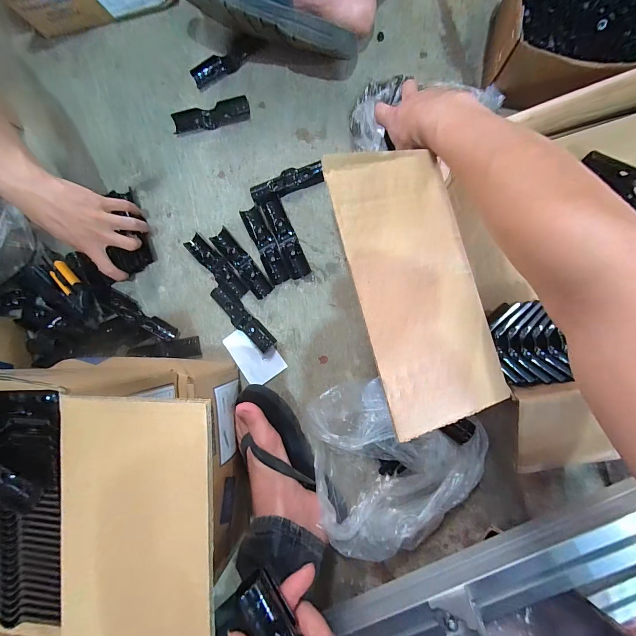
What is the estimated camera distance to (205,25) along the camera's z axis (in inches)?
19.66

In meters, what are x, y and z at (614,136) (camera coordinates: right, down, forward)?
(0.326, -0.200, 0.339)

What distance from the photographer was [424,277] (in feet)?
0.96

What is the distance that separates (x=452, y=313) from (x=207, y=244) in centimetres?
39.1

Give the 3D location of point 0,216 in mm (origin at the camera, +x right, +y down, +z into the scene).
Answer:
(-527, -169, 511)

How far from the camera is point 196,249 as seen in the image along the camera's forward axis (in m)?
0.51

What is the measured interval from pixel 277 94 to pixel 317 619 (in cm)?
64.7

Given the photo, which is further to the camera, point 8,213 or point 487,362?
point 8,213

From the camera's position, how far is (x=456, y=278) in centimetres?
30.3

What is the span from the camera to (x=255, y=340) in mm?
491

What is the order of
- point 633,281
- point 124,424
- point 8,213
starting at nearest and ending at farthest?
point 633,281, point 124,424, point 8,213

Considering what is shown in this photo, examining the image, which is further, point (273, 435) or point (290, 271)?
point (290, 271)

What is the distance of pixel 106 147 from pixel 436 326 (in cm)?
60.9

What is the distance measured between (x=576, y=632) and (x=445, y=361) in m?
0.37

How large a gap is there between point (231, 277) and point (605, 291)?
0.45 metres

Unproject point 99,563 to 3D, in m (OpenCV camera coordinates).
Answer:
(-0.157, 0.176, 0.221)

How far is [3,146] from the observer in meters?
0.36

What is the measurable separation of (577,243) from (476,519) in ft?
1.41

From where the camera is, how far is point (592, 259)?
165 millimetres

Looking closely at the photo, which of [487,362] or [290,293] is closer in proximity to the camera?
[487,362]

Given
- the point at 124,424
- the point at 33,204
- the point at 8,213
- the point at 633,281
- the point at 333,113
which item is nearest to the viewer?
the point at 633,281

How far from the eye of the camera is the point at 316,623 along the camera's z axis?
0.25 m

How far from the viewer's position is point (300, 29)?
0.40 metres
